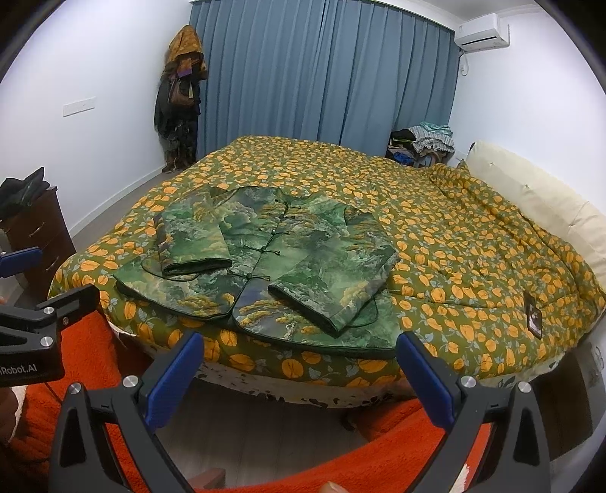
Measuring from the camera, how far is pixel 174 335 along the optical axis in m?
0.346

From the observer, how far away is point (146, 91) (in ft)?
4.913

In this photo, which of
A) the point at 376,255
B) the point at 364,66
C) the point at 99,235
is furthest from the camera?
the point at 364,66

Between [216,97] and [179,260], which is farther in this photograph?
[216,97]

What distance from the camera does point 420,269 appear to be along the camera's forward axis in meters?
0.612

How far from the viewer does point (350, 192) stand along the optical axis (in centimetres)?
100.8

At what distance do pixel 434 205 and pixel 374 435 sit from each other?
1138 mm

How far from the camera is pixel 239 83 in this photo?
2030mm

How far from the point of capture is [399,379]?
1.209 ft

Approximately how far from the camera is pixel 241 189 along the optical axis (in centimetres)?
76.4

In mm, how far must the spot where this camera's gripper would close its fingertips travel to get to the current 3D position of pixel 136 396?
93

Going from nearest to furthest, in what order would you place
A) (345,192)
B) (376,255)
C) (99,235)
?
(376,255), (345,192), (99,235)

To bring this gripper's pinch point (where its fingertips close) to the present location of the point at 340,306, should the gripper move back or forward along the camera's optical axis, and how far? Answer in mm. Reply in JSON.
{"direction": "forward", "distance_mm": 258}

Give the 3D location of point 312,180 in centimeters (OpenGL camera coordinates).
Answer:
(6.6, 37.6, -103.9)

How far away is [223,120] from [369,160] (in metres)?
1.842

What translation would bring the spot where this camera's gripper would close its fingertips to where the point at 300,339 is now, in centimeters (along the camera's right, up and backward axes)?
(0.3, -8.2, -21.1)

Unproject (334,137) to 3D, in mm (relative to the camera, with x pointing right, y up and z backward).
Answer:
(415, 1422, -2385)

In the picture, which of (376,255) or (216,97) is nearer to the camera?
(376,255)

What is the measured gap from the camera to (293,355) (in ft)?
1.174

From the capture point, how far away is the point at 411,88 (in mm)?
1902

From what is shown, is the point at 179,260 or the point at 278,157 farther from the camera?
the point at 278,157

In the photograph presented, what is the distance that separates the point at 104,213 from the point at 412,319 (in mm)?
2316

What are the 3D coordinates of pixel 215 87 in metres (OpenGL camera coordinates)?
(-0.977, 2.044, -2.061)

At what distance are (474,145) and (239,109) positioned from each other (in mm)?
2490

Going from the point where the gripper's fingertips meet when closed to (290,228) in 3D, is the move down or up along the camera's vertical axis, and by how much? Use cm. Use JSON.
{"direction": "up", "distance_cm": 12.7}

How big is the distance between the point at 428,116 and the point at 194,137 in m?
2.775

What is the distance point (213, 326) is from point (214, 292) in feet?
0.213
